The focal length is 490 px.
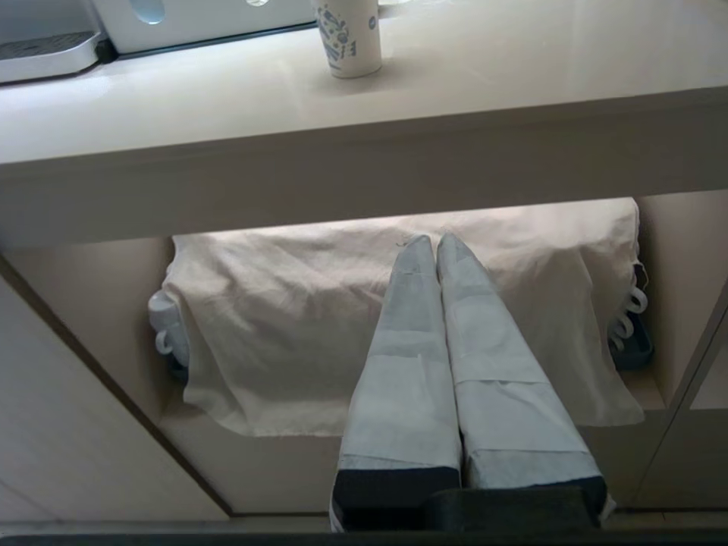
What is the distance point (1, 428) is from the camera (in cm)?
84.3

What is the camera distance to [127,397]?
2.529 ft

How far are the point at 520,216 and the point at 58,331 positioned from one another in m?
0.65

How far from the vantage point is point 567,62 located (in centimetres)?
43.8

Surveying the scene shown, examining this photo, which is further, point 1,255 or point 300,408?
point 300,408

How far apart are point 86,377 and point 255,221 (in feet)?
1.31

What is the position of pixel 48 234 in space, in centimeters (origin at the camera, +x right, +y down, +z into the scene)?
(-33.5, -4.1, 54.5)

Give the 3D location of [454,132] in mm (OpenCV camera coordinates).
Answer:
(77, -119, 414)

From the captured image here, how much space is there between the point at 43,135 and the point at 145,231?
135 mm

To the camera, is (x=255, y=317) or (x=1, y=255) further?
(x=255, y=317)

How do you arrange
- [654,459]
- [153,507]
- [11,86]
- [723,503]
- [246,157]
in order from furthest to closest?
[153,507] → [723,503] → [654,459] → [11,86] → [246,157]

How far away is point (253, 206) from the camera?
1.608ft

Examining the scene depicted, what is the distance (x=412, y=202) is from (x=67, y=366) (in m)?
0.54

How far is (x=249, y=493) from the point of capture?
1009mm

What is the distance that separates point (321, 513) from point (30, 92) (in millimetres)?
911

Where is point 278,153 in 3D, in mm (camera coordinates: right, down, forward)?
(-74, -106, 443)

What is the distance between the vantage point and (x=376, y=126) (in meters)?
0.41

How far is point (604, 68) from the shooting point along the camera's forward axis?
1.372 ft

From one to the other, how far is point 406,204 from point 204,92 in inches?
9.86

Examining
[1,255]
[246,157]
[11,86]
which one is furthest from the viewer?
[11,86]

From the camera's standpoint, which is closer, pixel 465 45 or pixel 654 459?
pixel 465 45

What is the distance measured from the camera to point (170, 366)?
2.840 ft

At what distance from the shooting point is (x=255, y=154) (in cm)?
44.6
